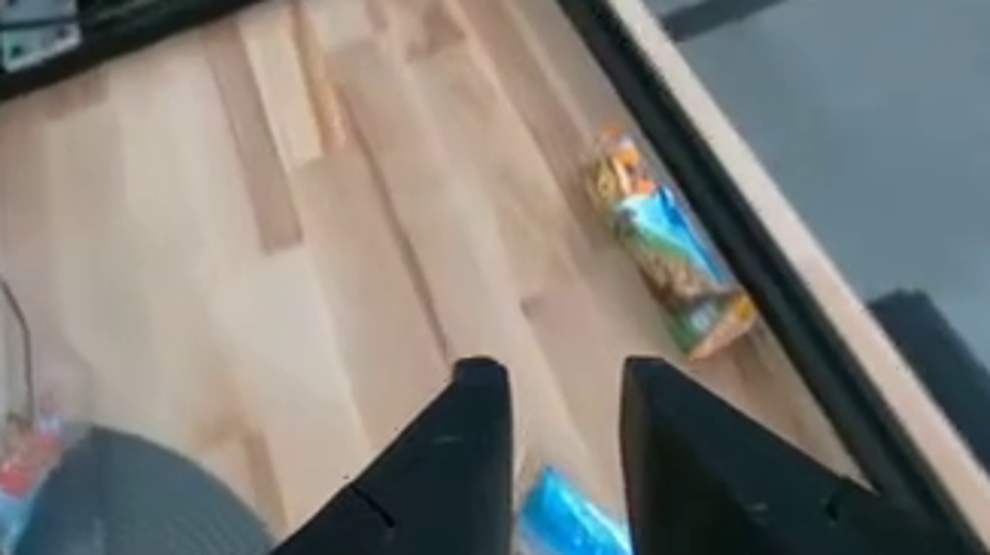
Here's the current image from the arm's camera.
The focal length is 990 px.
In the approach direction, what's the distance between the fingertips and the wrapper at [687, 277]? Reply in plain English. Around 0.307 meters forward.
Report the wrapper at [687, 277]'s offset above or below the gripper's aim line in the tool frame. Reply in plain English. It's 0.114 meters down.
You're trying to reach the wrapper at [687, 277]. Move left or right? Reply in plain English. My answer: right.
